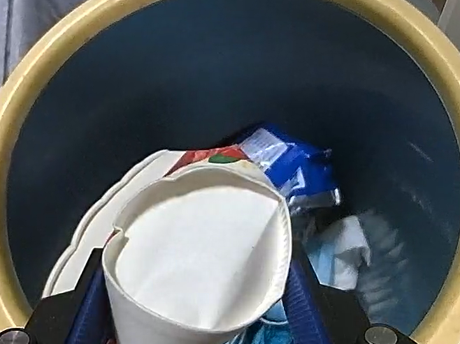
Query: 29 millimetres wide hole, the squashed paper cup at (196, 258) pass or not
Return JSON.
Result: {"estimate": false}
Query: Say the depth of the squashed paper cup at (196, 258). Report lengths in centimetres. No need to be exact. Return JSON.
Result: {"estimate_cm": 10}
